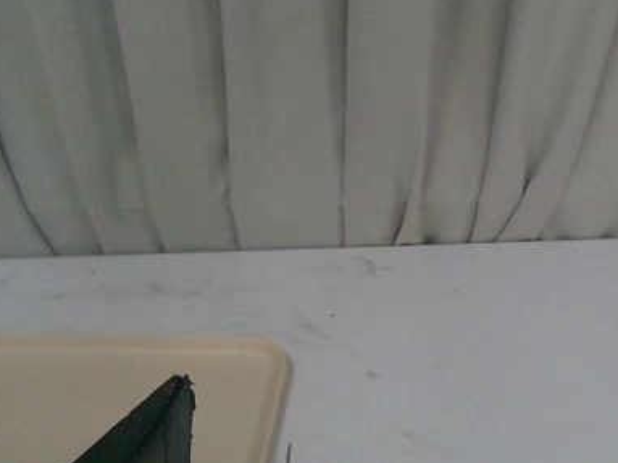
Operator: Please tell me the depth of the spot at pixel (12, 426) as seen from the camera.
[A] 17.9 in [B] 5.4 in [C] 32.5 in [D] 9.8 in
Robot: A
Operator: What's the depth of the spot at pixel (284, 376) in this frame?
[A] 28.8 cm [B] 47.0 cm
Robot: B
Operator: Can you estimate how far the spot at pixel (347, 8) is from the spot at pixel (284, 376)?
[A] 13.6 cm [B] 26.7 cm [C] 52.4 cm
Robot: B
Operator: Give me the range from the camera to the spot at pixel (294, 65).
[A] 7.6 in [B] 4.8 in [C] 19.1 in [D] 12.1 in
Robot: C
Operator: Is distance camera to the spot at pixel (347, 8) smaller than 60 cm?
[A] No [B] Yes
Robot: B
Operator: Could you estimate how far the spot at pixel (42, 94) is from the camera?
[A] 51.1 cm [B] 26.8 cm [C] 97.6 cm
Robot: A
